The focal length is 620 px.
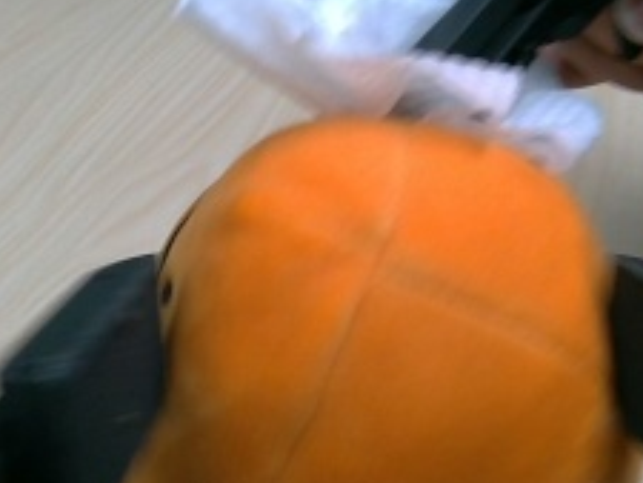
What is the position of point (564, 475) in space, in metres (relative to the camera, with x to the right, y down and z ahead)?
(0.033, 0.032, 0.084)

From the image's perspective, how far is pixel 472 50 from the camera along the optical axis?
0.134 metres

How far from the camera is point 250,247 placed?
0.283ft

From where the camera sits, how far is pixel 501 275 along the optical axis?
85mm

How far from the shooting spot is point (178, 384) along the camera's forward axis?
0.287 ft

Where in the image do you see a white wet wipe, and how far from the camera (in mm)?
(295,7), 120 mm

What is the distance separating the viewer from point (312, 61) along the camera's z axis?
0.122m

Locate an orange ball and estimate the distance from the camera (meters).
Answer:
[381, 367], 0.081 meters

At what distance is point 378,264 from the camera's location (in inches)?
3.28

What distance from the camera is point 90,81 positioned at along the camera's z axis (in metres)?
0.373

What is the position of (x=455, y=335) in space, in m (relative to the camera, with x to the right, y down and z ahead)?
(0.018, 0.013, 0.082)

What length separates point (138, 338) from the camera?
8.0cm

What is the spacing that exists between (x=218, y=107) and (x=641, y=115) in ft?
0.779

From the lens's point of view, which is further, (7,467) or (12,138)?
(12,138)

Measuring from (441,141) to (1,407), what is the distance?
0.221 ft

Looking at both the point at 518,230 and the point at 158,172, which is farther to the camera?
the point at 158,172

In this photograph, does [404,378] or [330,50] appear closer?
[404,378]

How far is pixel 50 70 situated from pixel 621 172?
0.334m

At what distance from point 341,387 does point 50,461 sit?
3.5 cm
